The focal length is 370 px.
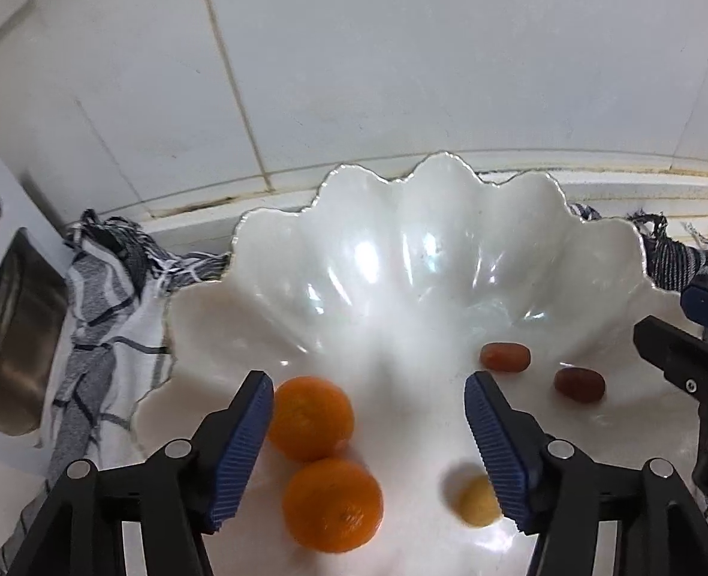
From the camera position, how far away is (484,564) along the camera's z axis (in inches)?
5.44

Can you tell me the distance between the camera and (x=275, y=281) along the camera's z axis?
0.670 feet

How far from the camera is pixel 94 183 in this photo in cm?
22.6

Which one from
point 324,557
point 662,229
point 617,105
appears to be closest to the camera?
point 324,557

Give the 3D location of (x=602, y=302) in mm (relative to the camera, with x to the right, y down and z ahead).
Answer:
(149, 9, 186)

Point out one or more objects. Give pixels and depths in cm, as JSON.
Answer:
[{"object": "small yellow fruit", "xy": [478, 499], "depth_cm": 15.6}, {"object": "white scalloped bowl", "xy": [433, 259], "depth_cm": 22.8}]

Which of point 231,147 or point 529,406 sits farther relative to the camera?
point 231,147

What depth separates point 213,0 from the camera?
13.7 cm

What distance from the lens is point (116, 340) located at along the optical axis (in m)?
0.23

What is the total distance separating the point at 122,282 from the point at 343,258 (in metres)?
0.17

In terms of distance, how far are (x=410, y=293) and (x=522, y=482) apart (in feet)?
0.55

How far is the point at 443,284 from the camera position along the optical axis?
0.23m

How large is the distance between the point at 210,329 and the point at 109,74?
16.9 cm

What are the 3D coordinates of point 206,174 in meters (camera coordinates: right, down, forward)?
(-0.105, -0.079, 0.237)

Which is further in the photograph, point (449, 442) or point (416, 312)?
point (416, 312)

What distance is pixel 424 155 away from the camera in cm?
23.4

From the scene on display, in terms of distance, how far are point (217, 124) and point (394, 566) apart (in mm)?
269

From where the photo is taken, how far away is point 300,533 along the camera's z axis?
0.14 metres
